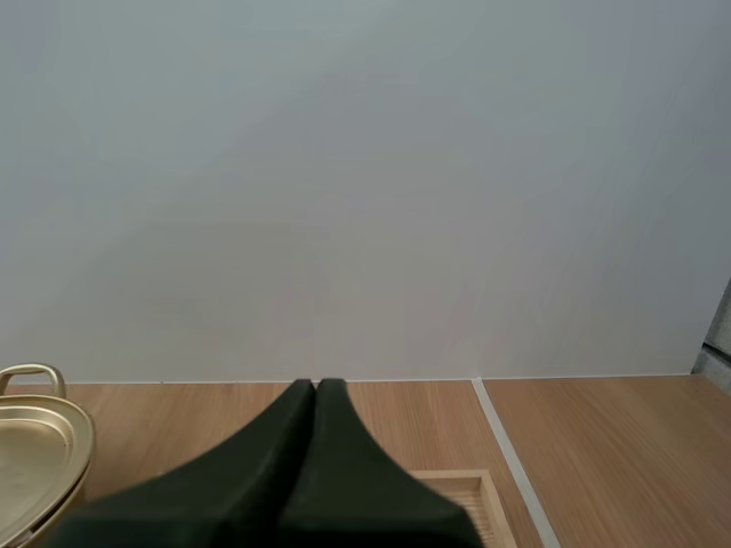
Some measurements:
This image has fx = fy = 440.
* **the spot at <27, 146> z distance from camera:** 37.0 cm
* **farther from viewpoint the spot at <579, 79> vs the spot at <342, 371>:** the spot at <342, 371>
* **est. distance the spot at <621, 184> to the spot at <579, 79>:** 10.6 cm
